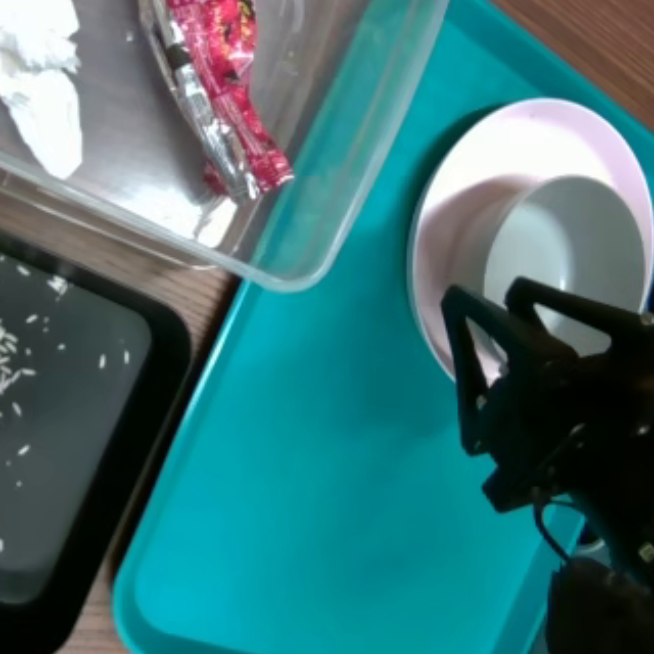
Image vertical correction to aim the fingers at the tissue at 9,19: up
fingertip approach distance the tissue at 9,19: 8.4 inches
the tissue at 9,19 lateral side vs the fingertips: left
